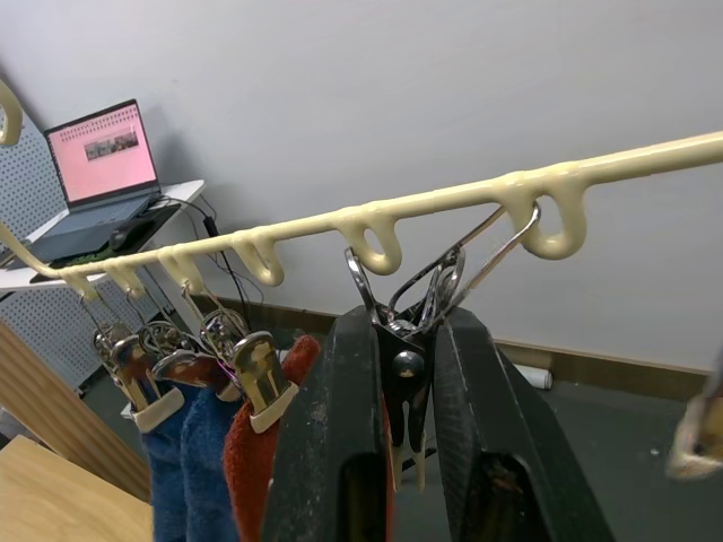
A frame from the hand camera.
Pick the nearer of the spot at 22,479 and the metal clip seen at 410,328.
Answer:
The metal clip seen at 410,328
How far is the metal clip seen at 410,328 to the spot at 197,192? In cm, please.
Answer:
109.4cm
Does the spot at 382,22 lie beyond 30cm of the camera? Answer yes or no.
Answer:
Yes
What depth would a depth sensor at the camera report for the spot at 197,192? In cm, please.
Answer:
108.4cm
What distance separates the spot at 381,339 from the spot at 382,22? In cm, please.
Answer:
82.8cm
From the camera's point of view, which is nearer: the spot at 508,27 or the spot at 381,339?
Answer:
The spot at 381,339
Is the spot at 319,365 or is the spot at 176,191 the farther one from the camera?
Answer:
The spot at 176,191
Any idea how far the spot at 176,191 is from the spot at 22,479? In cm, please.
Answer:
78.1cm
